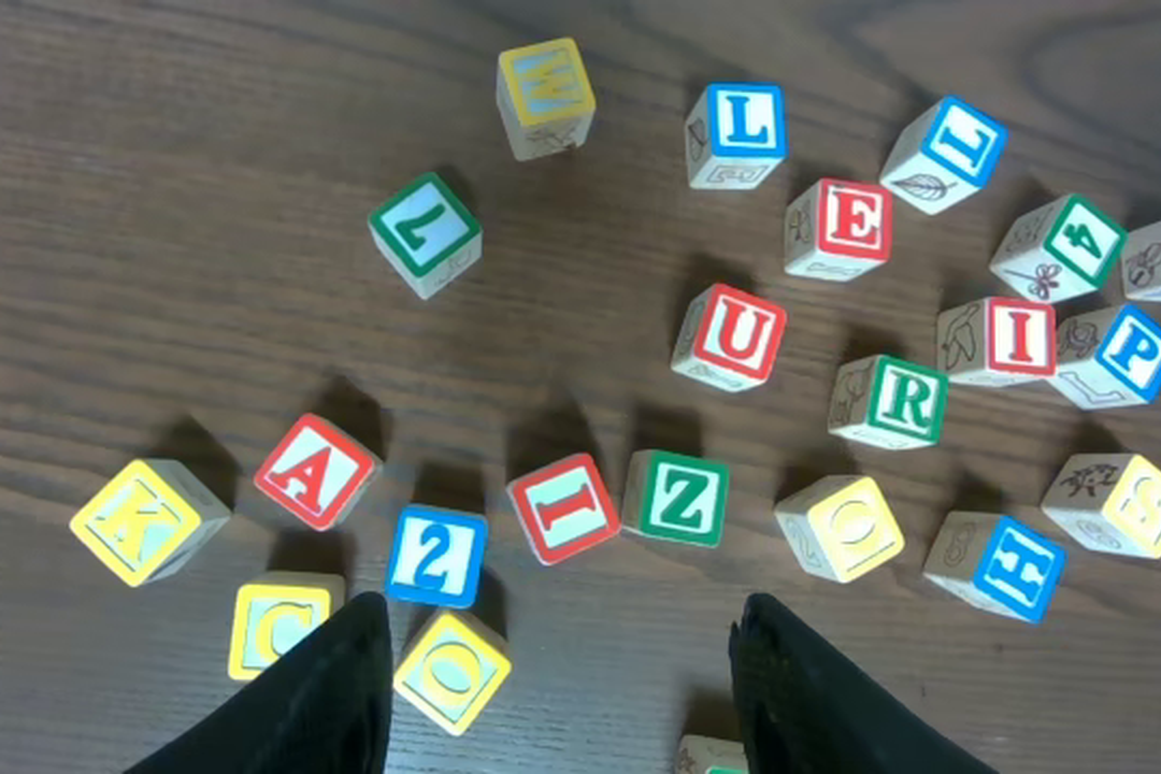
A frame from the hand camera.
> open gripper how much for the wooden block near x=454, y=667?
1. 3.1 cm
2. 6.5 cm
1
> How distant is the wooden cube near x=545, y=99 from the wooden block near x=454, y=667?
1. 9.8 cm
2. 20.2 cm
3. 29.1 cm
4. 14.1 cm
2
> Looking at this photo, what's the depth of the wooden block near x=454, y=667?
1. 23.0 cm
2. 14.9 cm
1
